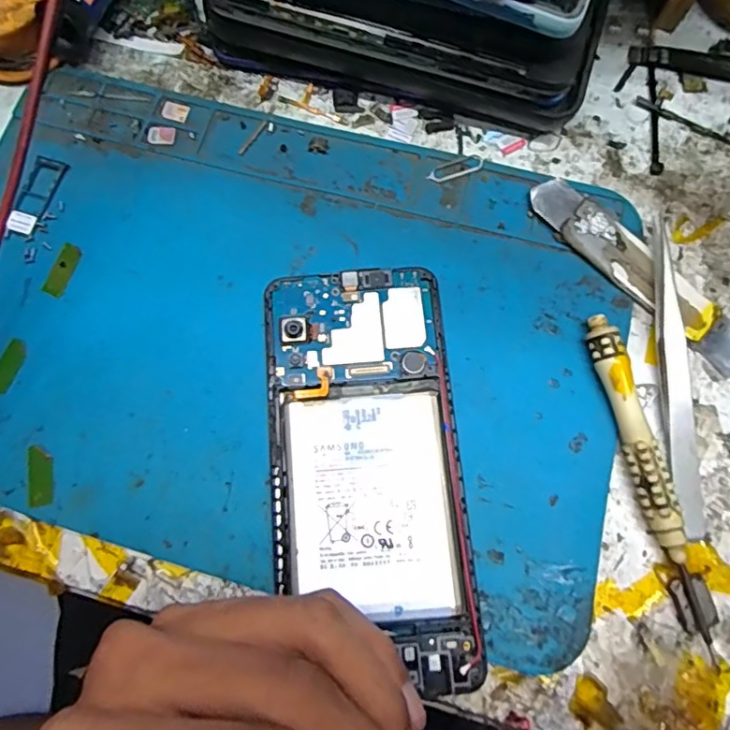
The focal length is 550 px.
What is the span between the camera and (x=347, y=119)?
0.26 metres

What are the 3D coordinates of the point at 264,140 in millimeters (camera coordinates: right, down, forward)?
(-47, -105, 251)

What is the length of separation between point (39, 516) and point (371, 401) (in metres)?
0.14

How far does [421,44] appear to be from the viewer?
0.22 metres

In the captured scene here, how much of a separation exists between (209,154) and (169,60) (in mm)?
60

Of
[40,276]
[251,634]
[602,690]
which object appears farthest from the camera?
[40,276]

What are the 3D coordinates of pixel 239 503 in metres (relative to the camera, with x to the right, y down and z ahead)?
(-0.049, 0.054, 0.215)

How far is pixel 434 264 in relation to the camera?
236 millimetres

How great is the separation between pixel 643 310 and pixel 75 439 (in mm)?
242

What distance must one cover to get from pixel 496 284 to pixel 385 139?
8.7 cm

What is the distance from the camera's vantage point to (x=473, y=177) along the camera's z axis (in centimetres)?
24.5

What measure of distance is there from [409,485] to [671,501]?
95 mm

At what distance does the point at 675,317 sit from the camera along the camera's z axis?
222 mm

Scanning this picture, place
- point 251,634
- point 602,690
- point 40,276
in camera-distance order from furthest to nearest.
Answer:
point 40,276, point 602,690, point 251,634

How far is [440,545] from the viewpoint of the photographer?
0.673 feet

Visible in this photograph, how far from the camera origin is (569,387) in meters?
0.23

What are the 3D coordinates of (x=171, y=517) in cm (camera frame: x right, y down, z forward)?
(-7.5, 5.9, 21.4)

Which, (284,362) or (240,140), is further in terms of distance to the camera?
(240,140)

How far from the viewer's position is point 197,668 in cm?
13.4

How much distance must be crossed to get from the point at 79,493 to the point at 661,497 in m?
0.22

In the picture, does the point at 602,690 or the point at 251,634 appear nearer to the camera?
the point at 251,634

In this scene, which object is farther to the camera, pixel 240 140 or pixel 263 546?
pixel 240 140

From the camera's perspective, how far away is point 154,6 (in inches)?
10.54
